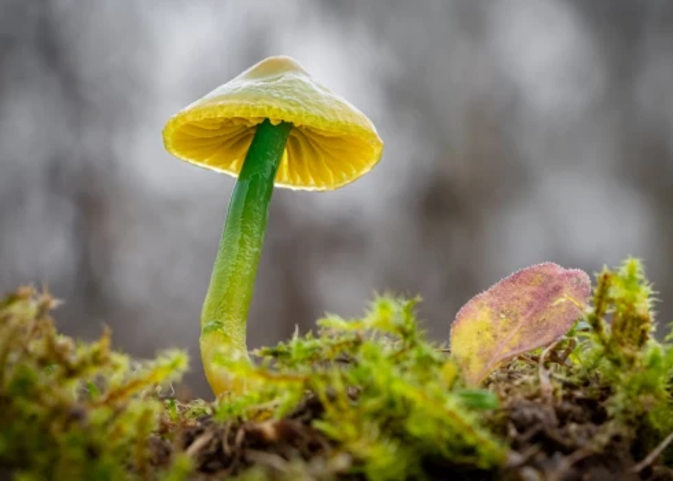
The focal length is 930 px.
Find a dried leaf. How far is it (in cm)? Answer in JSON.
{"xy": [517, 316], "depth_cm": 9.4}
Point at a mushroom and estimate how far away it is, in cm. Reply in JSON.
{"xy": [263, 158], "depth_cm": 12.2}
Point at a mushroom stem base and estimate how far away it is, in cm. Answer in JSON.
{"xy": [239, 257], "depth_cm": 11.6}
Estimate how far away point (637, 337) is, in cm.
8.7
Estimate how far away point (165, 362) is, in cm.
7.9
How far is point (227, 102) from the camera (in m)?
0.109
